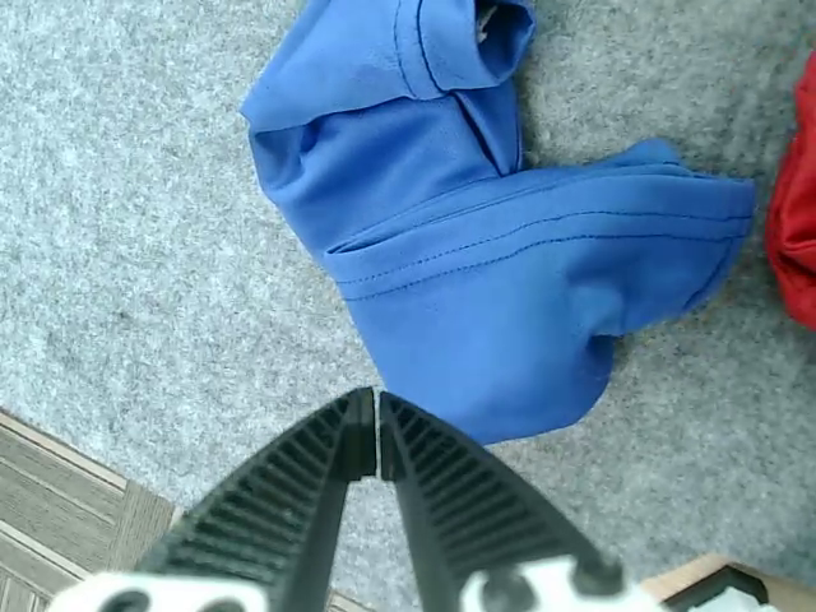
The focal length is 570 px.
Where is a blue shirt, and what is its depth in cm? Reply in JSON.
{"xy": [509, 293], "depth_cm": 18.0}
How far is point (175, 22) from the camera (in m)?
0.254
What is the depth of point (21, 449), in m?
1.187
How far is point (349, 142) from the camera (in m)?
0.198
